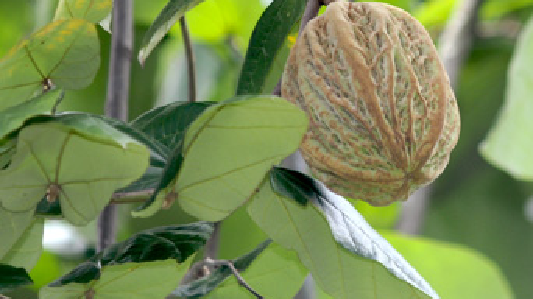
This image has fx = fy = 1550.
(1) What is the longest dimension of the cacao pod at (x=371, y=102) in centimeters?
Solution: 13.7 cm.
